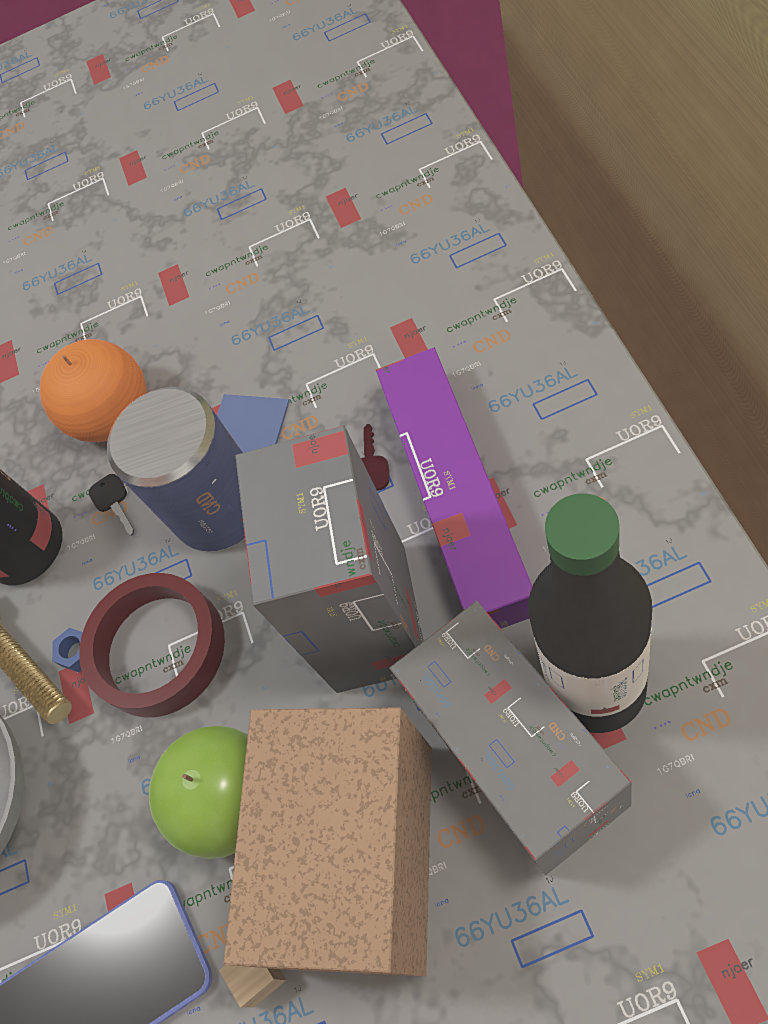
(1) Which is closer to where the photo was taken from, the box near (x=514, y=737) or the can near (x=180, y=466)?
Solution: the box
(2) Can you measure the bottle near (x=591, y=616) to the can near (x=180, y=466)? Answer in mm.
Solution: 286 mm
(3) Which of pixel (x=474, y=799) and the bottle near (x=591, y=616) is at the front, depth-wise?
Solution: the bottle near (x=591, y=616)
